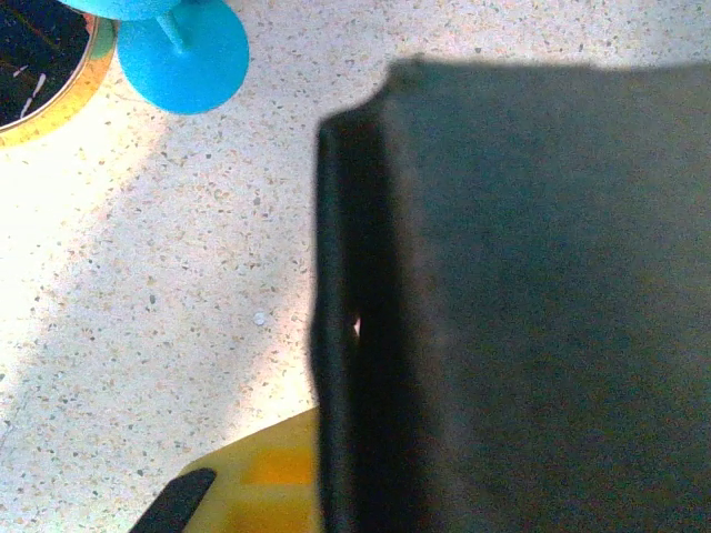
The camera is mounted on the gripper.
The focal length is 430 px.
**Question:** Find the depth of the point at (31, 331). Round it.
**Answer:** 0.25 meters

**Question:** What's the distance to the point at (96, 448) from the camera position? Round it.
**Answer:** 0.26 meters

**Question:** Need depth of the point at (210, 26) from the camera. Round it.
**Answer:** 0.25 meters

